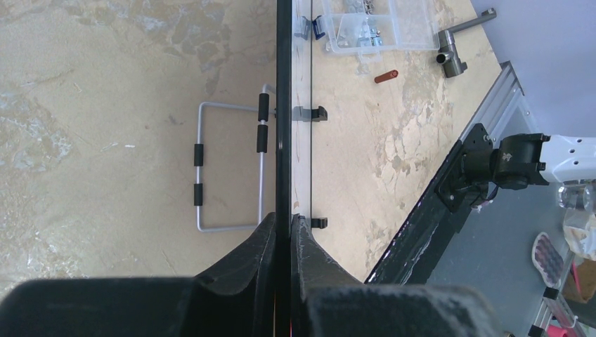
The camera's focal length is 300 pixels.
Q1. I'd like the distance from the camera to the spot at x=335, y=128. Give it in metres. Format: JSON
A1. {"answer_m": 0.458}

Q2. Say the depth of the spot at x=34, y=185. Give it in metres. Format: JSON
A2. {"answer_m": 0.283}

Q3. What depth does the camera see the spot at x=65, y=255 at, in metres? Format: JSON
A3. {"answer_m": 0.294}

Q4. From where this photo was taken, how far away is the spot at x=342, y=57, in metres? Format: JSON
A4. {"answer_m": 0.466}

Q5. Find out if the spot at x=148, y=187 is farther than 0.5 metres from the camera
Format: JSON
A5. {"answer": false}

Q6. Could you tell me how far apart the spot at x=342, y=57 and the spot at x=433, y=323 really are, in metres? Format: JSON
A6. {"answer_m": 0.478}

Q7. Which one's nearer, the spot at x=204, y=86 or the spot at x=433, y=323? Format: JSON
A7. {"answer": "spot at x=433, y=323"}

